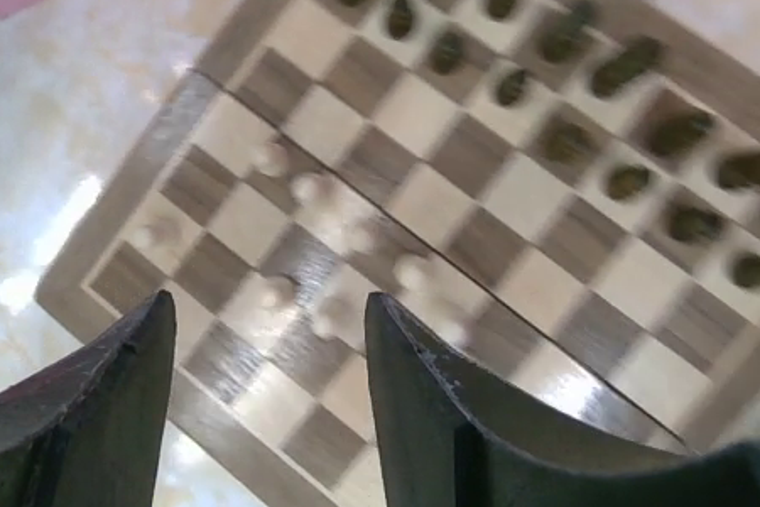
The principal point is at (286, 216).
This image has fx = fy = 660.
<question>Express the location of the dark pawn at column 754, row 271 relative to the camera as a 3D vector in inches, with the axes being x right, y down, z forward.</question>
<answer>7.6, 0.9, 10.6</answer>
